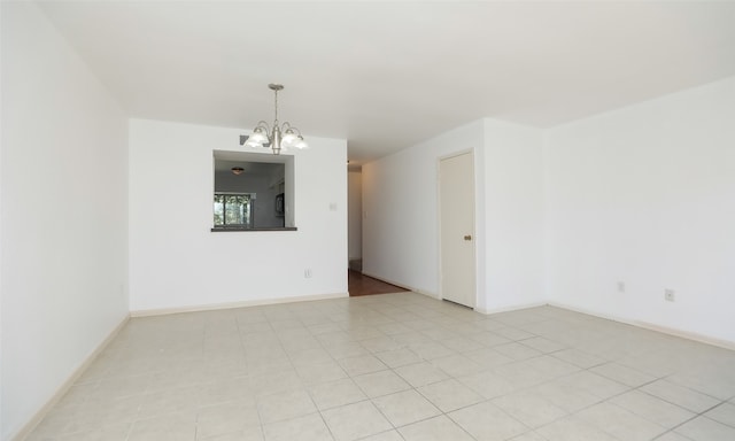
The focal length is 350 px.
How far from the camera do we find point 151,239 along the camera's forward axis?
4.12 metres

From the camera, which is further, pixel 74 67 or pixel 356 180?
pixel 356 180

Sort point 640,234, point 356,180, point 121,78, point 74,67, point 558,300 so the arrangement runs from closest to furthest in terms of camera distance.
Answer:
1. point 74,67
2. point 121,78
3. point 640,234
4. point 558,300
5. point 356,180

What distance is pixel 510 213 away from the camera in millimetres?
4324

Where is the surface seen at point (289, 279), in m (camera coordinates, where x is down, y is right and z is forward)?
(0.81, -1.06, 4.77)

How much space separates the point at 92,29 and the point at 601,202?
16.0 feet

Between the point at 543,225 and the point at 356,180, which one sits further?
the point at 356,180

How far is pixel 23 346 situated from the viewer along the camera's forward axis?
5.94 feet

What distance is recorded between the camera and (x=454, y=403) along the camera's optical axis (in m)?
2.06

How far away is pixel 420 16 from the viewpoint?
2.08 meters

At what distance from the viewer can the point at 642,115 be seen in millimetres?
3592

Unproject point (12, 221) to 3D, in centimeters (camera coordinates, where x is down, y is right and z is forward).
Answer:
(0, -177, 173)

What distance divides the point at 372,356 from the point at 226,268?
8.24ft

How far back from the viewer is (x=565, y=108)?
149 inches

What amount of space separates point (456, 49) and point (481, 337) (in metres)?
2.49

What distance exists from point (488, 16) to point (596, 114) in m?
2.67

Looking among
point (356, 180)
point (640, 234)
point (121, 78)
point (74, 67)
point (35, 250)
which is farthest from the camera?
point (356, 180)

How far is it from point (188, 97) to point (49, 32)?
4.12 feet

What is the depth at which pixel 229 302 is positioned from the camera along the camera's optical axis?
175 inches

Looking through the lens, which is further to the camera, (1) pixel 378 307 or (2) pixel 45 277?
(1) pixel 378 307

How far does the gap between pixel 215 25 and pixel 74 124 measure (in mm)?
1298

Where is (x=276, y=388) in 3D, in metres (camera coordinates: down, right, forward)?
(1.10, -0.60, 2.27)

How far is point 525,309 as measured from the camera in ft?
14.2
